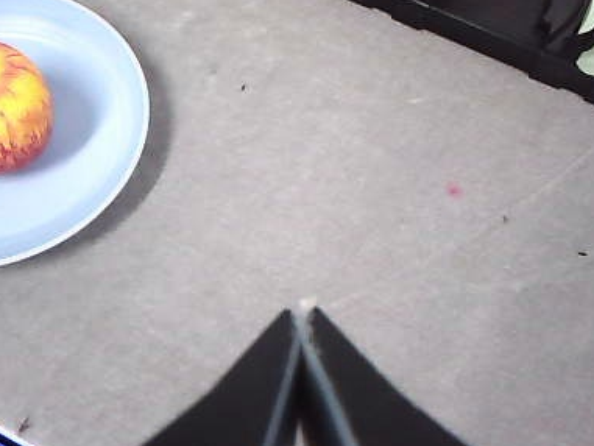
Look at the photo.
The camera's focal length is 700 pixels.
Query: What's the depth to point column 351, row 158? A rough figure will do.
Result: 47 centimetres
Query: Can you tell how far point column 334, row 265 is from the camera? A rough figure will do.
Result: 44 centimetres
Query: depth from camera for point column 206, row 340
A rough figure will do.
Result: 42 centimetres
